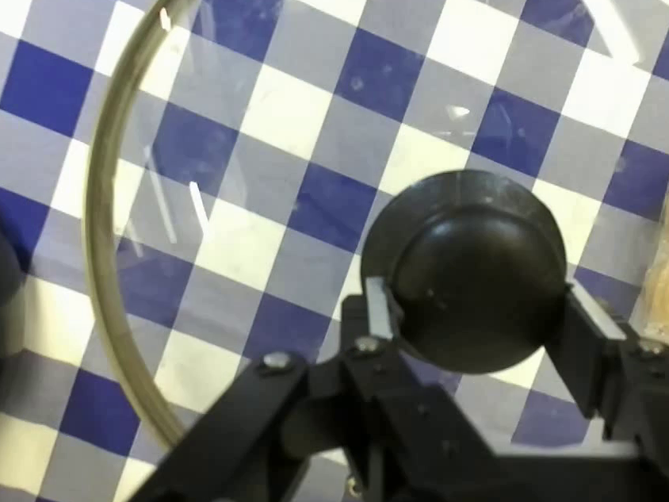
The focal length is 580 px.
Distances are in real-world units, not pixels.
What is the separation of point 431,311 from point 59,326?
0.871 ft

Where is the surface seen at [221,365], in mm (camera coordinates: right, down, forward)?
(-66, 67, 345)

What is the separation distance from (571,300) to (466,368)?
33mm

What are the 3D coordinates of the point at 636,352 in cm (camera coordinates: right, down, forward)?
(6.5, 2.2, 12.2)

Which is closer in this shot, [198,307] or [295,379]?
[295,379]

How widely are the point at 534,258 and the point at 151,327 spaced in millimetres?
252

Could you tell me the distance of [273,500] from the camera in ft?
0.358

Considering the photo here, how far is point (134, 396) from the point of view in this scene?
208mm

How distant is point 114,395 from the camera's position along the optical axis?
0.346 metres

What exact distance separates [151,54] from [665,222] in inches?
10.84

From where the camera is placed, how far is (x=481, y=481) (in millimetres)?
80

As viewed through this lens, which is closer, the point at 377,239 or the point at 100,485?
the point at 377,239

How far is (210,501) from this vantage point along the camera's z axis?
0.084 m

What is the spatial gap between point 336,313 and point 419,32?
0.169m

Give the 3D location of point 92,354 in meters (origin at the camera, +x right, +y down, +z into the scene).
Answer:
(-0.140, 0.060, 0.345)

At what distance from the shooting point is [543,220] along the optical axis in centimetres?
15.9

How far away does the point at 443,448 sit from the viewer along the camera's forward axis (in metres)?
0.088

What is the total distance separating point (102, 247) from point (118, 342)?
0.034 m

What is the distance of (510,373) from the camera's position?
1.135 ft

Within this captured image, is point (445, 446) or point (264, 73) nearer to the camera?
point (445, 446)

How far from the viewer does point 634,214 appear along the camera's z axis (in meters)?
0.339

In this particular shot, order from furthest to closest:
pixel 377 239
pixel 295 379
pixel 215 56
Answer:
pixel 215 56 > pixel 377 239 > pixel 295 379

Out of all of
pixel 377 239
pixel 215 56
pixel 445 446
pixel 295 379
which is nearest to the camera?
pixel 445 446
